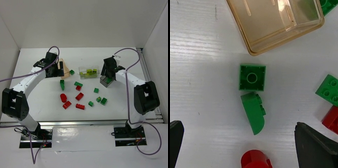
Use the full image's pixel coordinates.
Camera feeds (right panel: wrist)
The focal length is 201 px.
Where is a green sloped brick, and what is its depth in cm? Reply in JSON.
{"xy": [255, 112], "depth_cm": 24.8}
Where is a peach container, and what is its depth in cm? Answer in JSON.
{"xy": [269, 11], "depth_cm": 24.5}
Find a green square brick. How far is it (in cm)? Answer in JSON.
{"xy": [252, 77], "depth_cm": 24.7}
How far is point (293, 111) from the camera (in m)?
0.286
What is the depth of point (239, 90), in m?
0.248
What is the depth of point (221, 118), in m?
0.280
